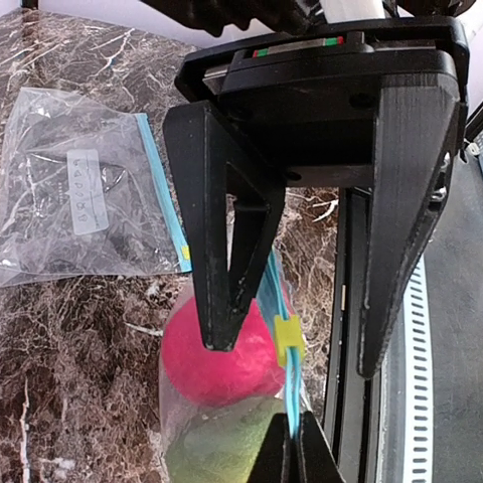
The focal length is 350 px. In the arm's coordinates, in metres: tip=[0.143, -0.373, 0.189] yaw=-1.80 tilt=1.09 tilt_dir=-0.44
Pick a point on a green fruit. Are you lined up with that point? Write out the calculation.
Green fruit: at (215, 452)
Going straight down, the gripper lands at: (257, 434)
Offset right in the image ≈ -0.016 m
Offset up in the image ≈ -0.008 m
Image right, in the arm's axes = (cos(yaw), sin(yaw)) = (cos(-1.80), sin(-1.80)) = (-0.227, -0.974)
Image up, in the arm's axes = (-sin(yaw), cos(yaw)) = (0.974, -0.227)
Move = offset right × image right + offset up × image up = -0.016 × (-0.227, -0.974) + (-0.008) × (0.974, -0.227) = (-0.004, 0.017) m
New position = tip + move = (0.143, -0.373) + (-0.004, 0.017) = (0.139, -0.356) m
Distance to move = √((-0.004)² + 0.017²) = 0.017 m
Lined up (within 0.02 m)? 0.017 < 0.02, so yes
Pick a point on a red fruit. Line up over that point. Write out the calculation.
Red fruit: at (210, 377)
Going straight down, the gripper lands at: (257, 434)
Offset right in the image ≈ -0.017 m
Offset up in the image ≈ 0.028 m
Image right, in the arm's axes = (cos(yaw), sin(yaw)) = (cos(-1.80), sin(-1.80)) = (-0.227, -0.974)
Image up, in the arm's axes = (-sin(yaw), cos(yaw)) = (0.974, -0.227)
Move = offset right × image right + offset up × image up = -0.017 × (-0.227, -0.974) + 0.028 × (0.974, -0.227) = (0.031, 0.010) m
New position = tip + move = (0.143, -0.373) + (0.031, 0.010) = (0.174, -0.363) m
Distance to move = √(0.031² + 0.010²) = 0.033 m
Lined up before the move (within 0.02 m)? 0.033 ≥ 0.02, so no
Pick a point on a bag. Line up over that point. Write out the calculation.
Bag: at (84, 206)
Going straight down, the gripper lands at: (257, 434)
Offset right in the image ≈ -0.144 m
Offset up in the image ≈ 0.190 m
Image right, in the arm's axes = (cos(yaw), sin(yaw)) = (cos(-1.80), sin(-1.80)) = (-0.227, -0.974)
Image up, in the arm's axes = (-sin(yaw), cos(yaw)) = (0.974, -0.227)
Move = offset right × image right + offset up × image up = -0.144 × (-0.227, -0.974) + 0.190 × (0.974, -0.227) = (0.218, 0.097) m
New position = tip + move = (0.143, -0.373) + (0.218, 0.097) = (0.361, -0.276) m
Distance to move = √(0.218² + 0.097²) = 0.239 m
Lined up before the move (within 0.02 m)? 0.239 ≥ 0.02, so no
